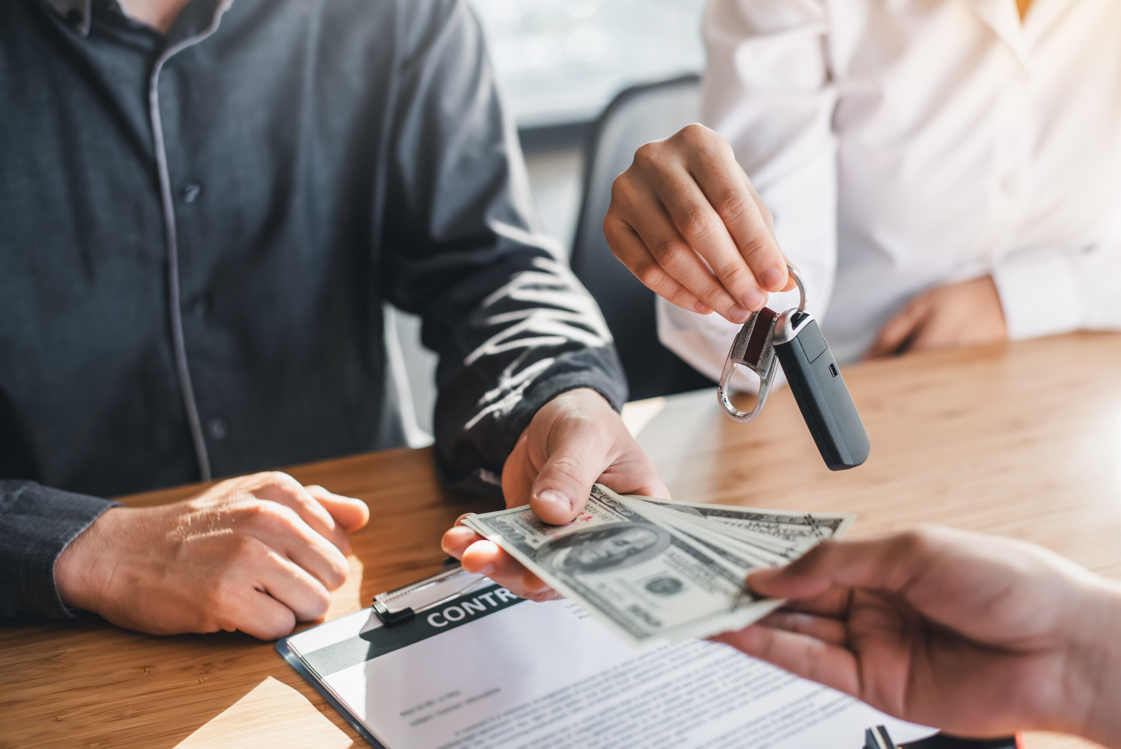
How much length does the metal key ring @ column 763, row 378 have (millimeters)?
85 millimeters, roughly.

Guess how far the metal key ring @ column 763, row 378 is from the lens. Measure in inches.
Roughly 22.5 inches from the viewpoint.

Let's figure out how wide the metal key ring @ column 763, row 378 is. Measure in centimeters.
I'd estimate 2.8 centimeters.

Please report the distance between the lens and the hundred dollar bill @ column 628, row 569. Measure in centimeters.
Somewhere near 50.9 centimeters.

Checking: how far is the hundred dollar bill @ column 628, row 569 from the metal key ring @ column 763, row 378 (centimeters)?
Around 13.1 centimeters, point to point.

